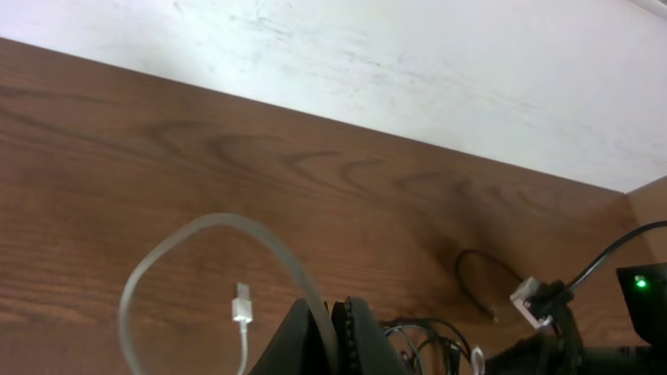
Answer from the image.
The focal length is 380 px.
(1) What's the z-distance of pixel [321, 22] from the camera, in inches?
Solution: It's 19.3 in away.
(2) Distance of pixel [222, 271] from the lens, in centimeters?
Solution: 46.9 cm or so.
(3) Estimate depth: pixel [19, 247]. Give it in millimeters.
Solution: That's 397 mm.
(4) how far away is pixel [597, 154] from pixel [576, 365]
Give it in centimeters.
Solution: About 59.8 cm.
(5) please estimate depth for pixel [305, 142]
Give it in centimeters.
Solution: About 61.6 cm.
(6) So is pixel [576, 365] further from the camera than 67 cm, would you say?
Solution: No
